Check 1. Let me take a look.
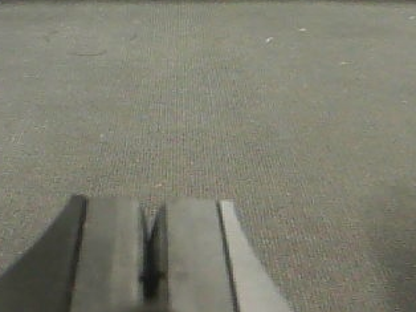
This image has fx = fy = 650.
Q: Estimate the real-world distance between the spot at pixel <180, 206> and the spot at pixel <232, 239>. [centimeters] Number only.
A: 1.1
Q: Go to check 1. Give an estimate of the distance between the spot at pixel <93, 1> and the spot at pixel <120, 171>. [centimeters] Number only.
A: 53.2
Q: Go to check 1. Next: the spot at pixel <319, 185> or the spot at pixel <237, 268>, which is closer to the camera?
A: spot at pixel <237, 268>
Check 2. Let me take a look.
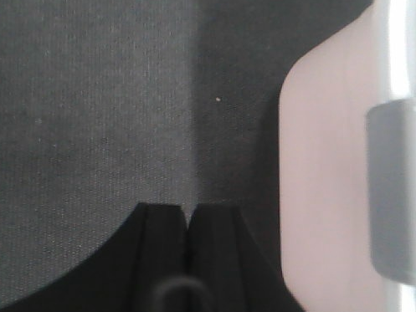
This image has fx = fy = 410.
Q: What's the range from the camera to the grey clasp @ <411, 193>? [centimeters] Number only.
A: 14.9
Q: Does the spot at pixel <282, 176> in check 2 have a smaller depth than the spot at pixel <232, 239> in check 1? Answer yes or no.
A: no
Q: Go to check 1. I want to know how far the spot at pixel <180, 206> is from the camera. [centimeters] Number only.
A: 10.8
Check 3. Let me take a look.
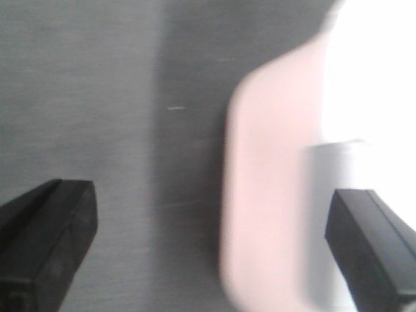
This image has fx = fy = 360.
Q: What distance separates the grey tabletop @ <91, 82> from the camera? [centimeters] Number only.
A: 25.7
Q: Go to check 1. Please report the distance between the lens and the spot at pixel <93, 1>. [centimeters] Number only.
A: 92.1
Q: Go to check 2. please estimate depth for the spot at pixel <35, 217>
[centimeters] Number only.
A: 24.5
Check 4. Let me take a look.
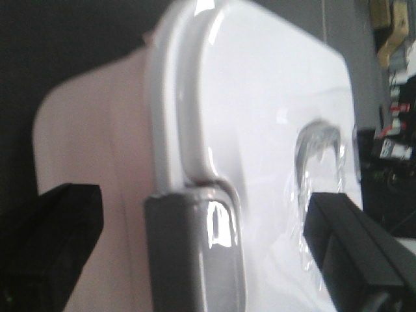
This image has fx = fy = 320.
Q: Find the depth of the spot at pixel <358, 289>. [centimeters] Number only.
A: 7.5
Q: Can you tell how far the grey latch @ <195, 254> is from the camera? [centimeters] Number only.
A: 10.9
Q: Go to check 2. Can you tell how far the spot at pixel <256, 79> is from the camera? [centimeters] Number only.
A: 28.9
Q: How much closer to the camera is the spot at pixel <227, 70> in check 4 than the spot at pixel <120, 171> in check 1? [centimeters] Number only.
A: 31.8
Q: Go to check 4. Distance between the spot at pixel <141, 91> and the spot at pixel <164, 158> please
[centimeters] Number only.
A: 3.1
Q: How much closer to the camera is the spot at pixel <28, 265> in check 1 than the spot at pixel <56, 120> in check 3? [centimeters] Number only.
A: 16.3
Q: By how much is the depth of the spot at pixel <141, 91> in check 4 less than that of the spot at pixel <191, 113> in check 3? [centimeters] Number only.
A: 15.4
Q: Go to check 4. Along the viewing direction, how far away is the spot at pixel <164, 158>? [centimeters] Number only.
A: 11.3
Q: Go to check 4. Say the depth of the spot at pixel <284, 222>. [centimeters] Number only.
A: 17.5
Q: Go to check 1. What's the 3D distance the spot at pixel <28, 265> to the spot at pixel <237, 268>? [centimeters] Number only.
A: 2.9
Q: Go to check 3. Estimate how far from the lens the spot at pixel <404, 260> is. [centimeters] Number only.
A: 8.2
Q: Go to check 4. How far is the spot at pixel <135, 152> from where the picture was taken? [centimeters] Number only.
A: 13.4
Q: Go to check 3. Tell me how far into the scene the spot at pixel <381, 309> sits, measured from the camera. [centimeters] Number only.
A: 8.2
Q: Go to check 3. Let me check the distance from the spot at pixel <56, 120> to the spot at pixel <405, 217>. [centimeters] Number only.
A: 26.3
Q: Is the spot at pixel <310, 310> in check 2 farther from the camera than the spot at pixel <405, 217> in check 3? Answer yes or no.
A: no
